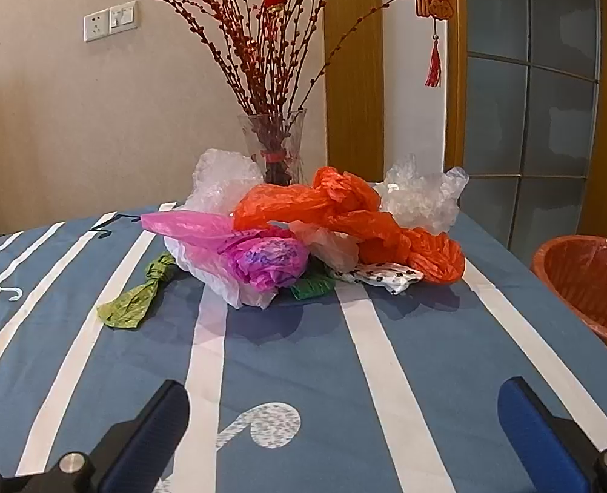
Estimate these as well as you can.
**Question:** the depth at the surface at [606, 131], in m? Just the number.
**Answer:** 1.244

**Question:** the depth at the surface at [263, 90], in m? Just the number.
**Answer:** 0.636

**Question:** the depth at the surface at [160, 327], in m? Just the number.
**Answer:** 0.321

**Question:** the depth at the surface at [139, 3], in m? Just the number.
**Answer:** 0.802

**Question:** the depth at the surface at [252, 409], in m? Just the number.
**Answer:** 0.230

